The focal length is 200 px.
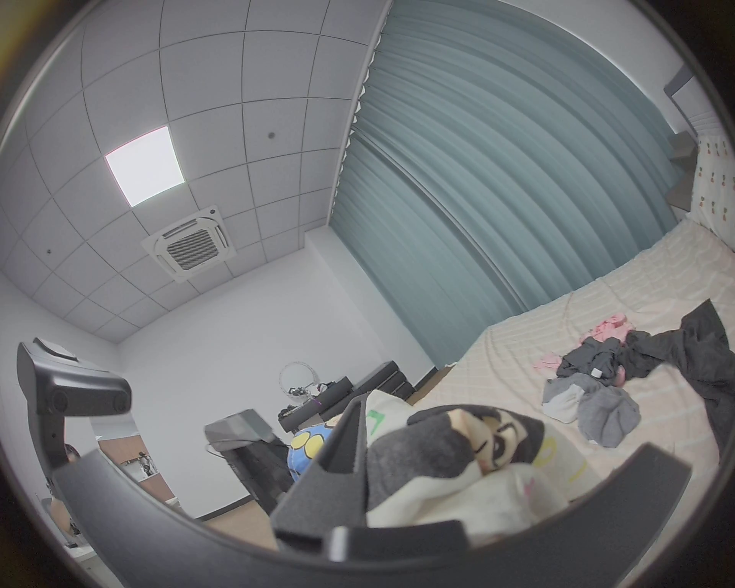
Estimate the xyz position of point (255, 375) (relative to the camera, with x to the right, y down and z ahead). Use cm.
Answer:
(-152.0, 111.2, 238.3)

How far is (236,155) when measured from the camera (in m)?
1.416

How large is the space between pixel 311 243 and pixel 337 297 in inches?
37.91

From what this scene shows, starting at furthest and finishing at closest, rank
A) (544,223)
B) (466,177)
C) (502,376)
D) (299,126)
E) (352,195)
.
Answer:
(352,195) → (299,126) → (466,177) → (544,223) → (502,376)

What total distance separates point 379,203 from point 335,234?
1288mm

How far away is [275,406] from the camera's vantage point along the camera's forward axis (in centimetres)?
228.4

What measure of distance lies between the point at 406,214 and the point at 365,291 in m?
1.335

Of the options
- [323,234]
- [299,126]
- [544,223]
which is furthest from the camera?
[323,234]

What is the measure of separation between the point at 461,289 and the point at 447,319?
0.461 meters

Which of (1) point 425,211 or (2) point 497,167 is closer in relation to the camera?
(2) point 497,167

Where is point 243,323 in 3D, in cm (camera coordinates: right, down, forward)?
(-182.6, 42.6, 262.3)

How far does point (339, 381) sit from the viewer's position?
2332 mm

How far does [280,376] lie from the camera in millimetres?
2457

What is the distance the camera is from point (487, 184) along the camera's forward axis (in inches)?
46.97

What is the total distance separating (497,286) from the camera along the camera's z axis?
1502mm

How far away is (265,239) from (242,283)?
83.0 cm

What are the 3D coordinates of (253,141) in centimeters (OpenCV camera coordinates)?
(-105.8, -143.6, 140.6)

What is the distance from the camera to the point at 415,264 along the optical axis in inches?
85.77

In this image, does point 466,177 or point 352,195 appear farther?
point 352,195

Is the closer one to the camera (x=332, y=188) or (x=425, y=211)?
(x=425, y=211)

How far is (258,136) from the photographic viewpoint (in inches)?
54.90

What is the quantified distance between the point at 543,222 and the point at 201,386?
404.7cm

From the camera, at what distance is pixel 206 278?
7.951 feet
